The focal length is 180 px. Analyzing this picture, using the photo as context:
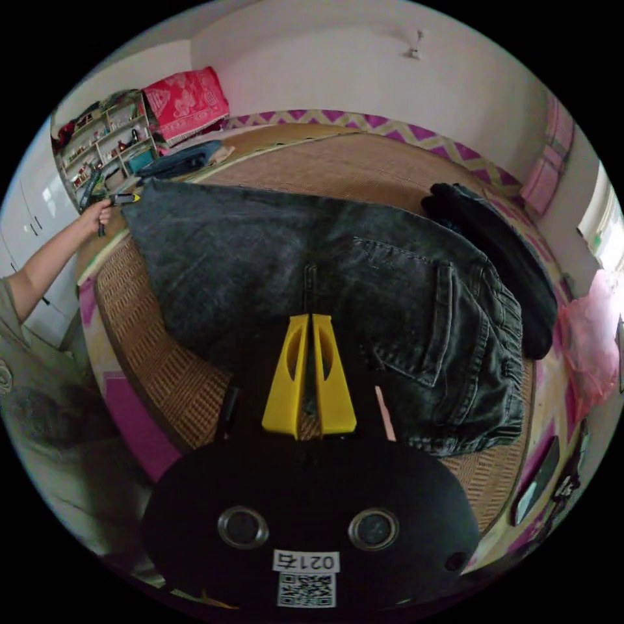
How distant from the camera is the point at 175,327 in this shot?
21.6cm

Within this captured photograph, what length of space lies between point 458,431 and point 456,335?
0.108 meters

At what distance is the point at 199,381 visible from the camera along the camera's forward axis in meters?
0.192

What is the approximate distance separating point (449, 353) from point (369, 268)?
0.144 metres

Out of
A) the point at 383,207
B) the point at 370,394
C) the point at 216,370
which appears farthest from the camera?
the point at 383,207

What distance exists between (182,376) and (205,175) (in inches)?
26.77

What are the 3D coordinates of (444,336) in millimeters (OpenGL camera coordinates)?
(147, -22, -173)

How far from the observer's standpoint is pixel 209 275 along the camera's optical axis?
9.72 inches

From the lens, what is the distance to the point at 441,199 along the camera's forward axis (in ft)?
0.954

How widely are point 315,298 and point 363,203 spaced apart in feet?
0.724

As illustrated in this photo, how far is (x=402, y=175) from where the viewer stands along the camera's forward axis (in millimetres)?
498

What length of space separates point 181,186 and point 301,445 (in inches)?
28.92

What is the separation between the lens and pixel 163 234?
305 mm

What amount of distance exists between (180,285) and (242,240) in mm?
125

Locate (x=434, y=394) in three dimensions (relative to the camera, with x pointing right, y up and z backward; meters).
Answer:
(0.128, -0.082, -0.158)

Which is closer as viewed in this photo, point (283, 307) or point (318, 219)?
point (283, 307)

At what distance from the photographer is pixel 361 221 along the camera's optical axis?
0.936 ft

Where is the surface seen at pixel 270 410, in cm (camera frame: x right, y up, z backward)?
(-1.6, -3.5, -6.3)

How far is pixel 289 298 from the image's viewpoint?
9.09 inches

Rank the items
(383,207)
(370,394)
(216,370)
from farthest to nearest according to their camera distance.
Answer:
(383,207), (216,370), (370,394)

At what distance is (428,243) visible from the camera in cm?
25.3

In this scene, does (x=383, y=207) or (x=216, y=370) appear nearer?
(x=216, y=370)
